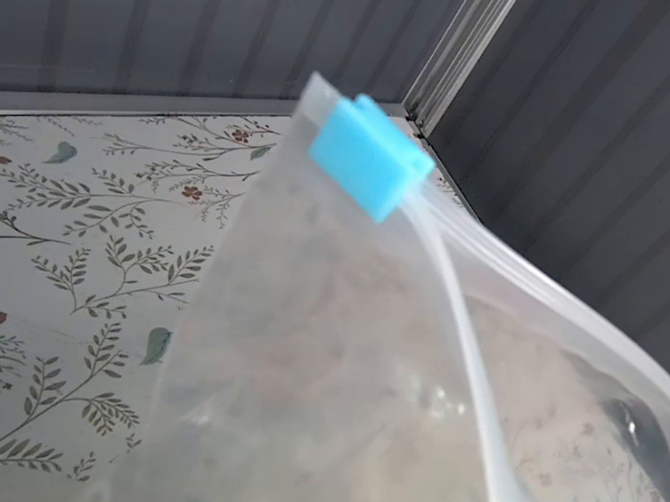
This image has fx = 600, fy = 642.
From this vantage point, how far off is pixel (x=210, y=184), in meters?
0.571
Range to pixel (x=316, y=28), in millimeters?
659
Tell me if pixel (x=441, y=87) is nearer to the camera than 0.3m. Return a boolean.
False
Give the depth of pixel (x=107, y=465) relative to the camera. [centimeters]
40.2
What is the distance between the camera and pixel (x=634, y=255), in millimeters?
611
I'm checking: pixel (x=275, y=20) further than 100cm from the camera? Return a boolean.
False
